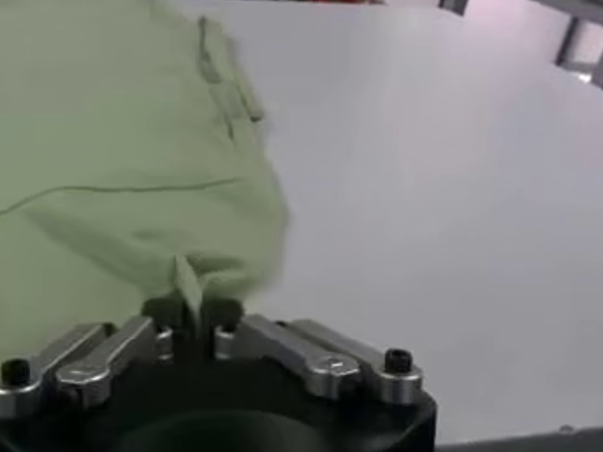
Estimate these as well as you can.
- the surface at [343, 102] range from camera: 0.433 meters
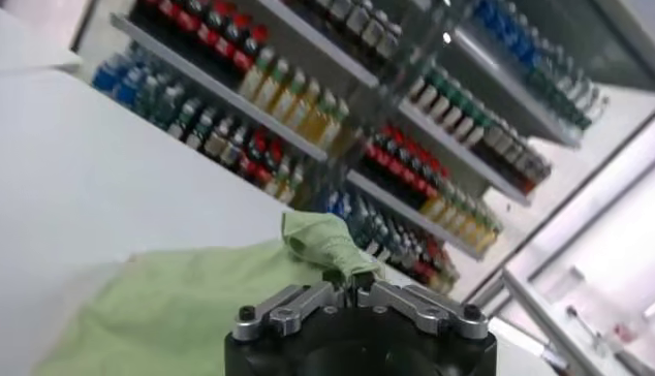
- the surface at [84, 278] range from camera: 0.264 meters
